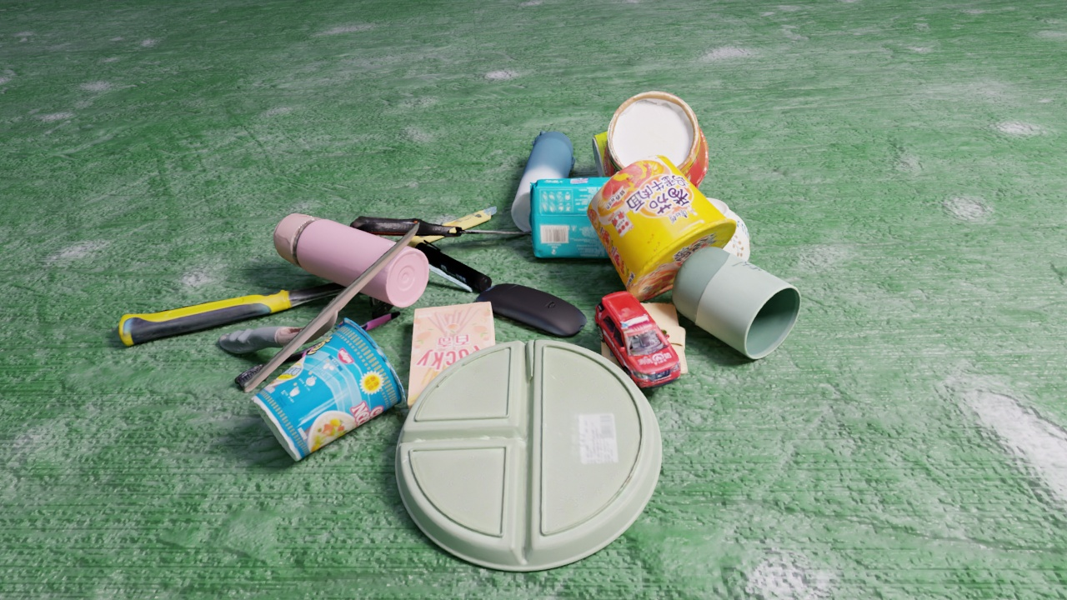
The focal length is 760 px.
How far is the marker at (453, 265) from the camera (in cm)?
93.1
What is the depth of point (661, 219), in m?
0.77
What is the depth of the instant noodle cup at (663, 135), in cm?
96.1
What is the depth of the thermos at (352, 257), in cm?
86.7
